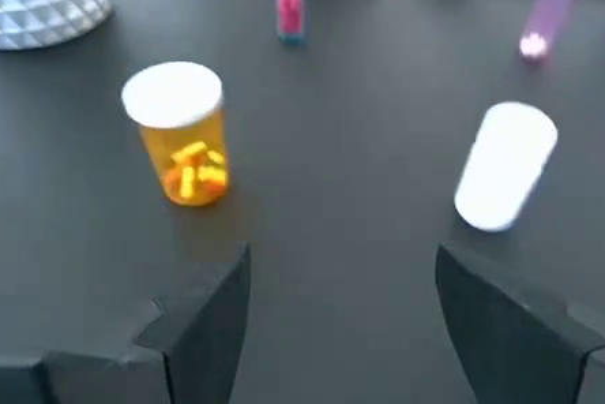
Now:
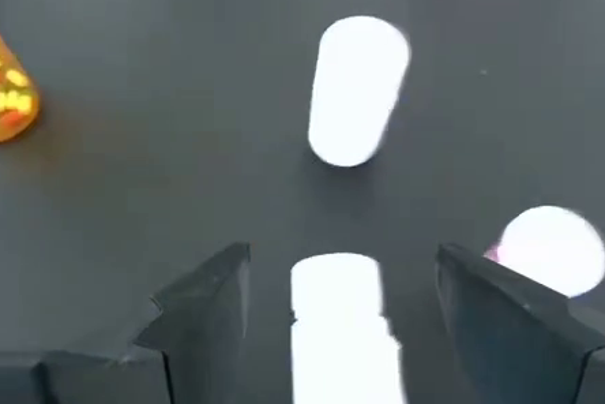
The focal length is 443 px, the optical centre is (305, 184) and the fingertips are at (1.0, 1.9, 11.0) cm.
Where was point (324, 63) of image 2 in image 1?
[482, 141]
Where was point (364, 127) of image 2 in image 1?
[508, 194]
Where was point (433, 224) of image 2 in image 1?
[580, 280]
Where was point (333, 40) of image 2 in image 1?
[492, 122]
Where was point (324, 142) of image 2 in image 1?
[470, 206]
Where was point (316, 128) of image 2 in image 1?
[463, 195]
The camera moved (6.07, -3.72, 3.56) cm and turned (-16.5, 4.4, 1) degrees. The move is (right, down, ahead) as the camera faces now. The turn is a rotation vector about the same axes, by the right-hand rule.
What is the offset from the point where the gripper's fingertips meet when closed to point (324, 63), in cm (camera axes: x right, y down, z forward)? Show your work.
In image 1: (482, 141)
Lens distortion: small
With the camera's turn undone = (482, 141) rotated by (16.5, -4.4, -1) degrees = (453, 5)
Parallax in x = 453 - 324 = 129 px
Pixels from centre = 453 - 305 = 148 px
Depth = (focal length * move right - pixels from centre * move ahead) / parallax = (443 * 6.07 - 148 * 3.56) / 129 = (2689.01 - 526.88) / 129 = 2162.13 / 129 = 16.8 cm
Right of the camera = (x - centre x) * depth / focal length = (324 - 305) * 16.8 / 443 = 0.7 cm
Down from the camera = (y - centre y) * depth / focal length = (63 - 184) * 16.8 / 443 = -4.6 cm
Offset = (right, down, depth) - fingertips = (0.7, -4.6, 16.8) - (1.0, 1.9, 11.0) = (-0.3, -6.5, 5.8) cm
If I closed now, would that point be between the fingertips? no
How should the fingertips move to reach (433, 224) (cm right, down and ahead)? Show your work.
In image 1: (580, 280)
Lens distortion: small
With the camera's turn undone = (580, 280) rotated by (16.5, -4.4, -1) degrees = (531, 145)
Parallax in x = 531 - 433 = 98 px
Pixels from centre = 531 - 305 = 226 px
Depth = (focal length * move right - pixels from centre * move ahead) / parallax = (443 * 6.07 - 226 * 3.56) / 98 = (2689.01 - 804.56) / 98 = 1884.45 / 98 = 19.2 cm
Right of the camera = (x - centre x) * depth / focal length = (433 - 305) * 19.2 / 443 = 5.5 cm
Down from the camera = (y - centre y) * depth / focal length = (224 - 184) * 19.2 / 443 = 1.7 cm
Offset = (right, down, depth) - fingertips = (5.5, 1.7, 19.2) - (1.0, 1.9, 11.0) = (4.5, -0.2, 8.2) cm
If I closed now, would that point be between the fingertips? no
